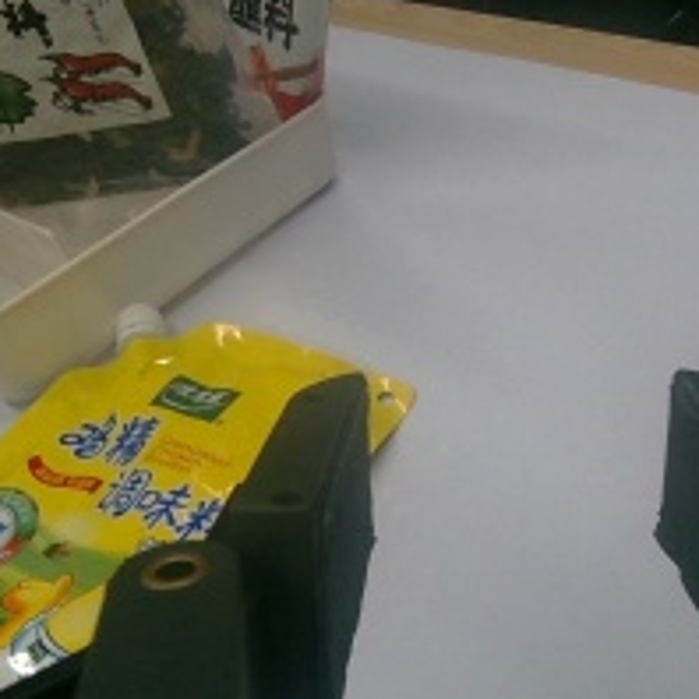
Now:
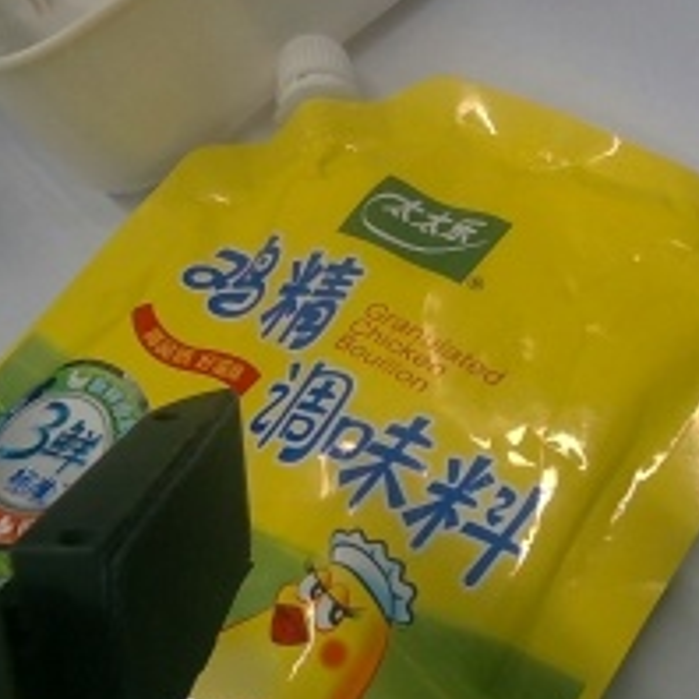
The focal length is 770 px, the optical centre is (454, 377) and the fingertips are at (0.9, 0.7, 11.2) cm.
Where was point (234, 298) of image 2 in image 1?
[90, 448]
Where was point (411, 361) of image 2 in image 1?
[183, 461]
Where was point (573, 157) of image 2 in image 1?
[279, 358]
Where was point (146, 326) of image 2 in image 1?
[36, 466]
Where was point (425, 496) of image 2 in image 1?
[186, 519]
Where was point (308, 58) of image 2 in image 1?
[136, 316]
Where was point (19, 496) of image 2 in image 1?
out of view
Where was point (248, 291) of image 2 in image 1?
[98, 443]
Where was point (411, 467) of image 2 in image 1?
[180, 507]
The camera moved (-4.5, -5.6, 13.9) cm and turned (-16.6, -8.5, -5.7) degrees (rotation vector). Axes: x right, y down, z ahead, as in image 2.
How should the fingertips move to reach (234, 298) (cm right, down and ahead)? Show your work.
In image 1: (90, 448)
Lens distortion: small
Corrected for the turn = (90, 448) rotated by (16.6, 8.5, 5.7) degrees = (222, 195)
Parallax in y = 195 - 298 = -103 px
Pixels from centre = 195 - 377 = -182 px
Depth = (focal length × move down - pixels from centre × move ahead) / parallax = (770 × (-5.6) - (-182) × 13.9) / (-103) = (-4312 - (-2529.8)) / (-103) = -1782.2 / (-103) = 17.3 cm
Right of the camera = (x - centre x) × depth / focal length = (234 - 454) × 17.3 / 770 = -4.9 cm
Down from the camera = (y - centre y) × depth / focal length = (298 - 377) × 17.3 / 770 = -1.8 cm
Offset = (right, down, depth) - fingertips = (-4.9, -1.8, 17.3) - (0.9, 0.7, 11.2) = (-5.8, -2.5, 6.1) cm
Between the fingers? no
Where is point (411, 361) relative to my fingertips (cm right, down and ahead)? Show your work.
In image 1: (183, 461)
Lens distortion: small
Corrected for the turn = (183, 461) rotated by (16.6, 8.5, 5.7) degrees = (308, 216)
Parallax in y = 216 - 361 = -145 px
Pixels from centre = 216 - 377 = -161 px
Depth = (focal length × move down - pixels from centre × move ahead) / parallax = (770 × (-5.6) - (-161) × 13.9) / (-145) = (-4312 - (-2237.9)) / (-145) = -2074.1 / (-145) = 14.3 cm
Right of the camera = (x - centre x) × depth / focal length = (411 - 454) × 14.3 / 770 = -0.8 cm
Down from the camera = (y - centre y) × depth / focal length = (361 - 377) × 14.3 / 770 = -0.3 cm
Offset = (right, down, depth) - fingertips = (-0.8, -0.3, 14.3) - (0.9, 0.7, 11.2) = (-1.7, -1.0, 3.1) cm
Between the fingers? no
